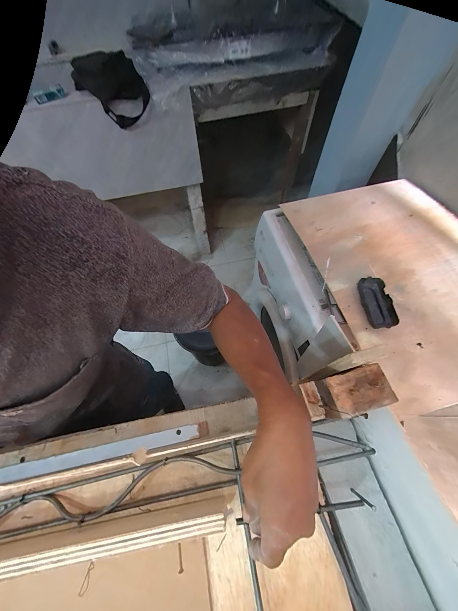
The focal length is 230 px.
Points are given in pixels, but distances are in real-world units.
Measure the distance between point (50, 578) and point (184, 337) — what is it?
2.363 feet

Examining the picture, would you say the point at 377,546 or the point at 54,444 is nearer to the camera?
the point at 377,546

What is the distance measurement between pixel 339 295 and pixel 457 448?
696mm

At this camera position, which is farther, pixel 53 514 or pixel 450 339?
pixel 450 339

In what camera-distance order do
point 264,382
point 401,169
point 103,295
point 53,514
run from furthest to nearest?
1. point 401,169
2. point 53,514
3. point 264,382
4. point 103,295

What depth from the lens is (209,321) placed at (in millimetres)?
337

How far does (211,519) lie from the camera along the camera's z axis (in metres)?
0.255

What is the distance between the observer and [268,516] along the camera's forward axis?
185 mm

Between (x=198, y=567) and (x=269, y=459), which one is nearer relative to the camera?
(x=269, y=459)

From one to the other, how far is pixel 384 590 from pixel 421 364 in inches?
13.19

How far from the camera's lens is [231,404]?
1.207 feet

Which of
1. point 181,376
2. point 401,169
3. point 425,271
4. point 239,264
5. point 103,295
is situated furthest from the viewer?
point 239,264

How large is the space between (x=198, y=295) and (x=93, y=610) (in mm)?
396

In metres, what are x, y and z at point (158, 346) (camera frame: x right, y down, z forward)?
(-0.427, 0.245, 1.365)

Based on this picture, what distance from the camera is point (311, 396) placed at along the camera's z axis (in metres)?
0.265

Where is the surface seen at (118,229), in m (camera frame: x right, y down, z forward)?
(-0.092, -0.063, 0.188)

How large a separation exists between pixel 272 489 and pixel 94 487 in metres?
0.282

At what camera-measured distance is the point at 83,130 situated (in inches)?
33.08

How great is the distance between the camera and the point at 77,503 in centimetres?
31.6

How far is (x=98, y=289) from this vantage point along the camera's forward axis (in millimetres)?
187

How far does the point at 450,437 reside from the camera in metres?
0.712

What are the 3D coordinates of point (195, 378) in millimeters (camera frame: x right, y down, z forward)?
(-190, 418, 1294)

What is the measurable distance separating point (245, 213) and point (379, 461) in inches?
69.17
